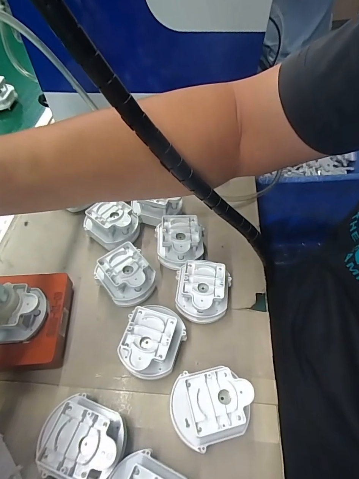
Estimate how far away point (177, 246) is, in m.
0.34
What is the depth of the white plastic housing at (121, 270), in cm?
33.9
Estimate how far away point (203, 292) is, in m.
0.30
